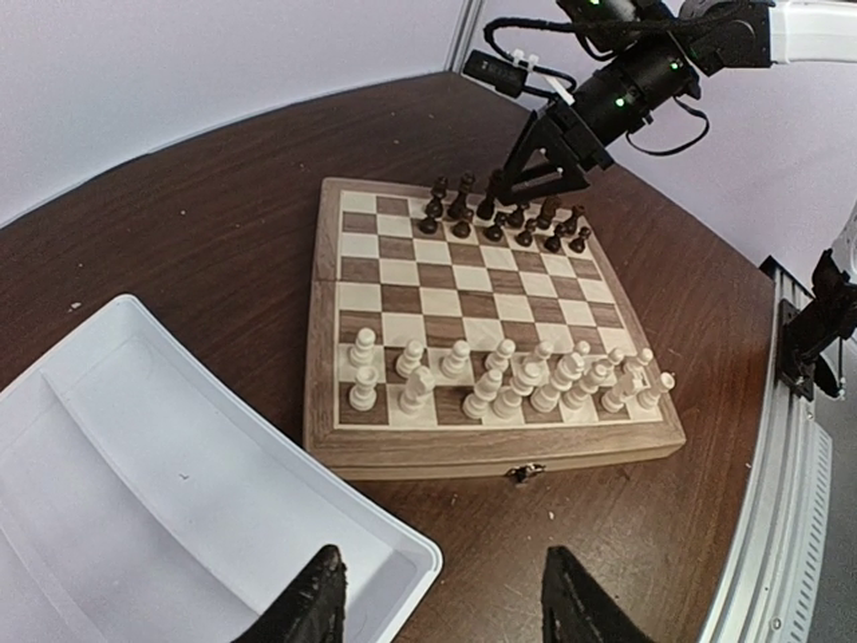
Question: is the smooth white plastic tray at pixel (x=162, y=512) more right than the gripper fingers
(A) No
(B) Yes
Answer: (A)

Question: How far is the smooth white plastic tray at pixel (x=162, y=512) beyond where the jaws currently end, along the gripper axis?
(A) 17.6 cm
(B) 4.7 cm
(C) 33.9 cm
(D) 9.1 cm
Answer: (D)

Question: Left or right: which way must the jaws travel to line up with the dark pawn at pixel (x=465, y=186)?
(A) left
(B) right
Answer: (B)

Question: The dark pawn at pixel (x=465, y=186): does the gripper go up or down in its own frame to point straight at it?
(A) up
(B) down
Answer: (A)

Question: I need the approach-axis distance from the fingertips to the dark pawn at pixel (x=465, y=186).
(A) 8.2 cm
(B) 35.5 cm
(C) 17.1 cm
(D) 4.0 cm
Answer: (B)

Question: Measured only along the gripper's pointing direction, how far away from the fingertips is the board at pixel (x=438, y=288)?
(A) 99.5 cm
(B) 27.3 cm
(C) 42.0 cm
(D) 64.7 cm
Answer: (B)

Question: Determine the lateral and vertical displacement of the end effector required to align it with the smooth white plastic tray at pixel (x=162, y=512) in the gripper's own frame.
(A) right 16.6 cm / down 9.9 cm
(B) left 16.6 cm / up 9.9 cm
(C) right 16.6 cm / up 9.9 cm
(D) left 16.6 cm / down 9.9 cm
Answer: (D)

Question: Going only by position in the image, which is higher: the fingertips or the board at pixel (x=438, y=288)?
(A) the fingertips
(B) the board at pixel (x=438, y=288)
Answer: (B)

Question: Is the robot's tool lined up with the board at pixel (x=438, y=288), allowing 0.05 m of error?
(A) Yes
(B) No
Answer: (A)

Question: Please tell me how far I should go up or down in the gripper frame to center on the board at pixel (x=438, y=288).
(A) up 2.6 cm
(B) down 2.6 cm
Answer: (B)

